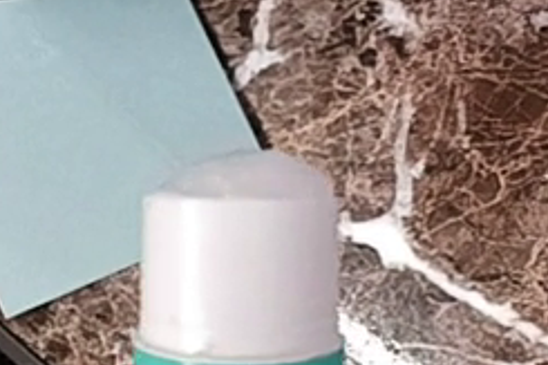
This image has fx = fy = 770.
1. depth from camera for the white-capped glue stick
Answer in inches. Roughly is fine.
Roughly 3 inches.
